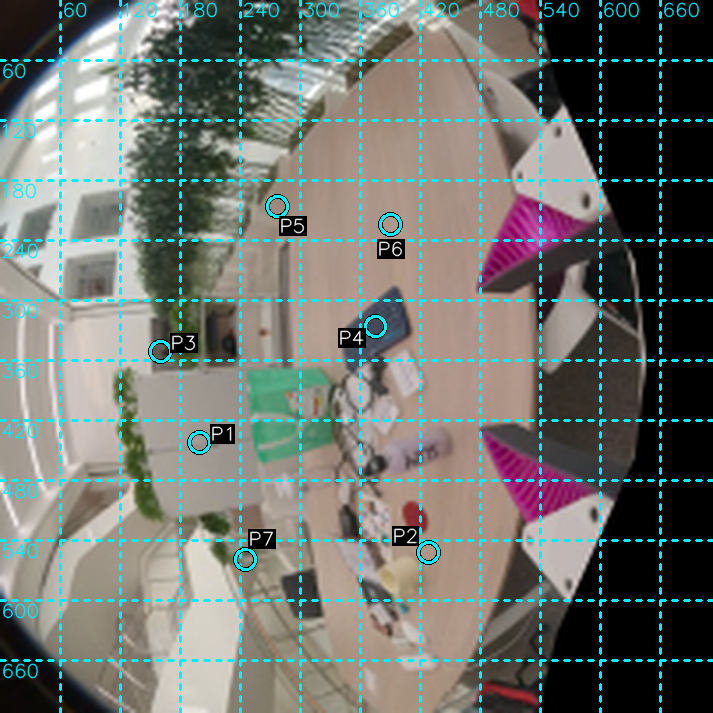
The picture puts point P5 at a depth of 3.04 m.
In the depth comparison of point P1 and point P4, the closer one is point P4.
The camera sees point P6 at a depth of 0.72 m.
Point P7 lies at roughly 3.21 m from the camera.
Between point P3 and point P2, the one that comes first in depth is point P2.
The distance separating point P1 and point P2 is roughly 2.98 m.
